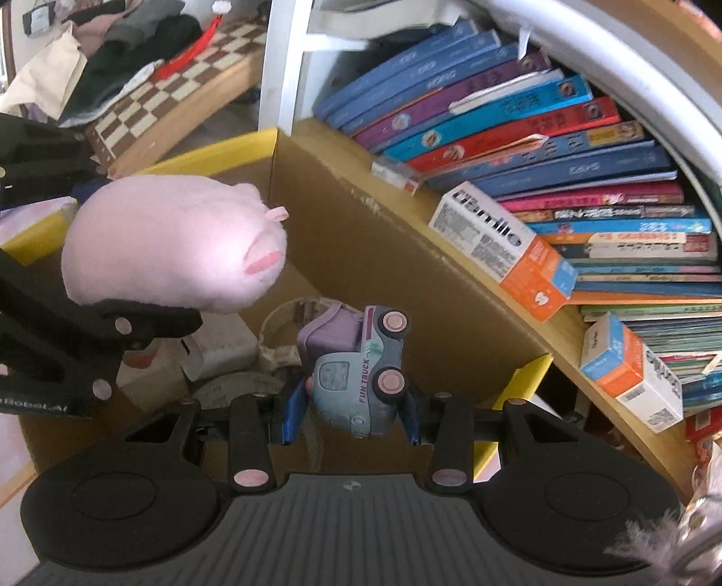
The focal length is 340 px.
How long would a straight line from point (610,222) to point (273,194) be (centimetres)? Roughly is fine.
They're about 30 centimetres apart.
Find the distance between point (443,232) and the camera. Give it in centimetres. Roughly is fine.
About 30 centimetres from the camera.
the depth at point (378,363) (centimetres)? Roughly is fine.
The depth is 12 centimetres.
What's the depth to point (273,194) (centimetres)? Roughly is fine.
26 centimetres or so.
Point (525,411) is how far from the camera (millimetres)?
79 millimetres, roughly.
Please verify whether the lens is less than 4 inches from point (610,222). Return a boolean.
False
